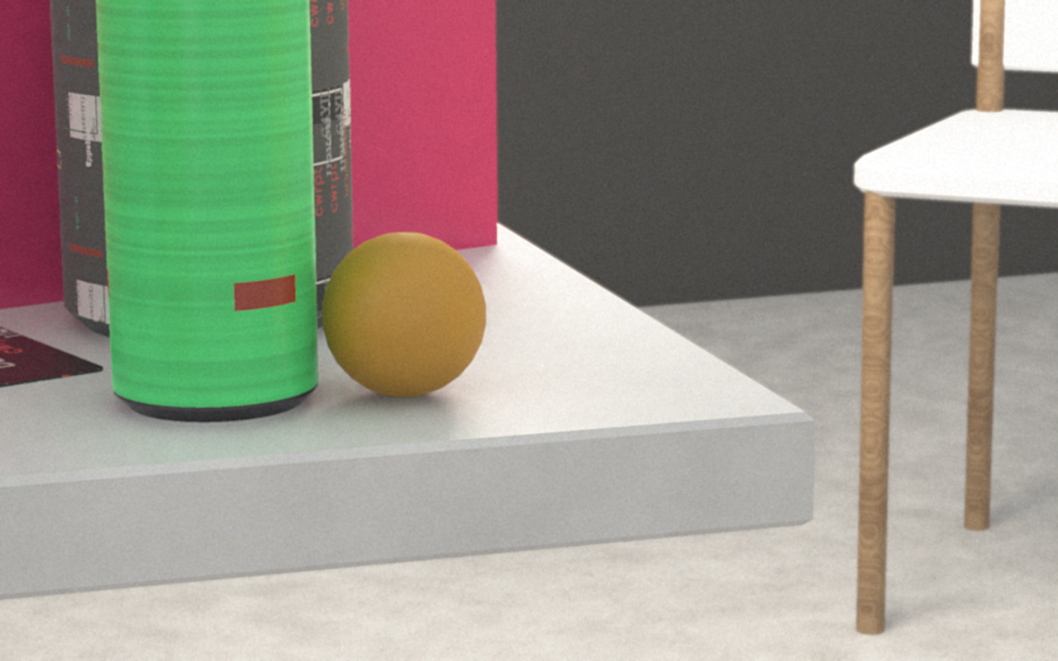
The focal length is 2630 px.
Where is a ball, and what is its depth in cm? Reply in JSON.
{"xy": [403, 314], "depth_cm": 66.2}
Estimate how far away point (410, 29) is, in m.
0.863
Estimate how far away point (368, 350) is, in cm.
66.6
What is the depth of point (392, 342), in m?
0.663
